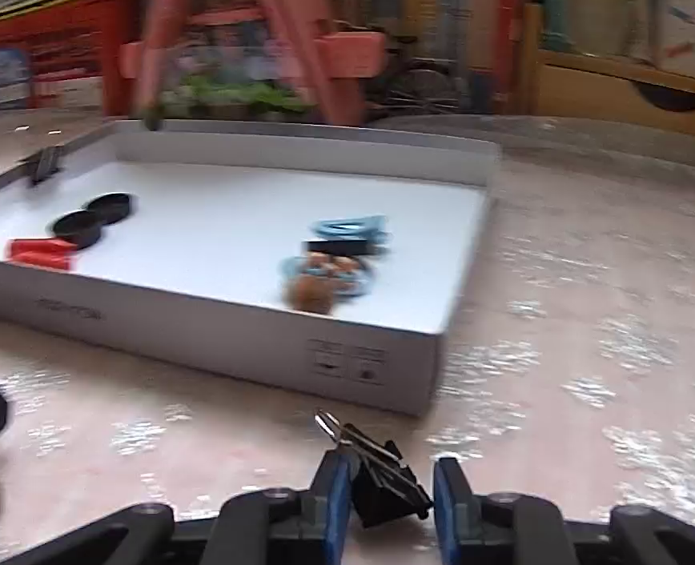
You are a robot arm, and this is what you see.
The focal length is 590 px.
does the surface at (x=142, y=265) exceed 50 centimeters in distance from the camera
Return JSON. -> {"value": false}
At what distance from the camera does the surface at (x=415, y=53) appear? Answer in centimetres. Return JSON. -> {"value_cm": 51.0}
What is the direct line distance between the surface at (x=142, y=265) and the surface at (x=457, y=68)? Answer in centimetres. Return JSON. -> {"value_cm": 34.2}
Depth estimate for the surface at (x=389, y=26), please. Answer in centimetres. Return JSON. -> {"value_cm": 52.7}
